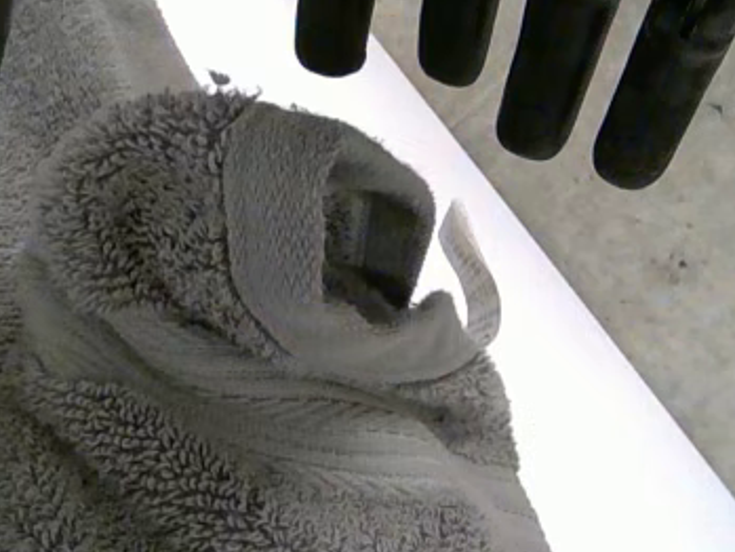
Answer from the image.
depth at the surface at 443,138 ... 688 millimeters
depth at the surface at 687,462 ... 610 millimeters
depth at the surface at 668,388 ... 649 millimeters
